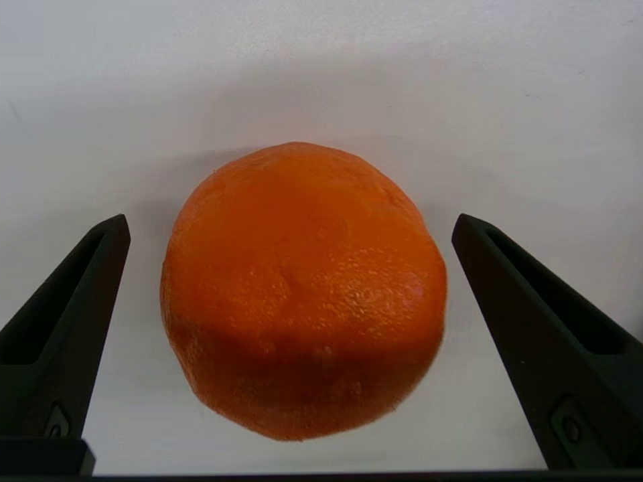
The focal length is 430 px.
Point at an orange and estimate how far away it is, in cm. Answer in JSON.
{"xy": [303, 282], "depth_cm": 8.3}
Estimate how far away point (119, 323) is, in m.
0.167
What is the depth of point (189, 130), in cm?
14.2
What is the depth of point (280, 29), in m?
0.131
